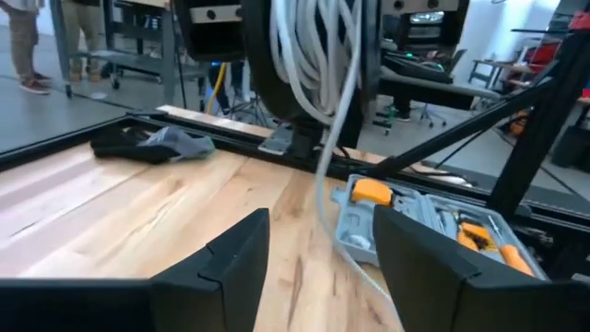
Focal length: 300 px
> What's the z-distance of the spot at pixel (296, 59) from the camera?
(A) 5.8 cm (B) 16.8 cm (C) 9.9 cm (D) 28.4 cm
C
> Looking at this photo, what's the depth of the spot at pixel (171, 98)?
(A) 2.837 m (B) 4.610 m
A
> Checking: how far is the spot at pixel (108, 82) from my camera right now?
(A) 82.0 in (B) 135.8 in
B
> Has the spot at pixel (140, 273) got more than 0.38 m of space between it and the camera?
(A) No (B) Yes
A
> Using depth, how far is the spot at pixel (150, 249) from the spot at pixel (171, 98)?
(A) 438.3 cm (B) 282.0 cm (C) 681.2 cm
B
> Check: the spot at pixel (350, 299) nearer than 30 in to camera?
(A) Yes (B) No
A
